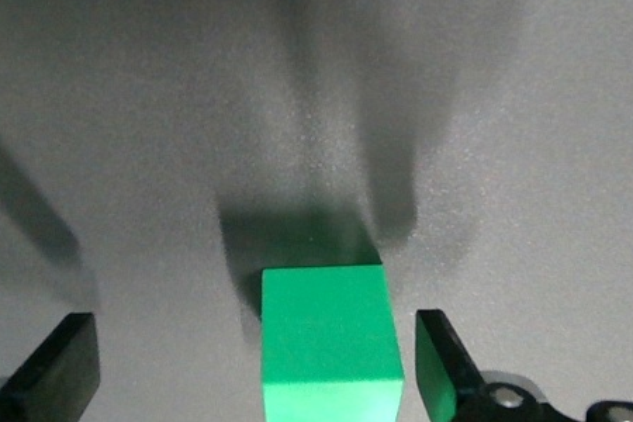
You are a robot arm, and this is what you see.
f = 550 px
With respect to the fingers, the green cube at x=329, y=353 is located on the right.
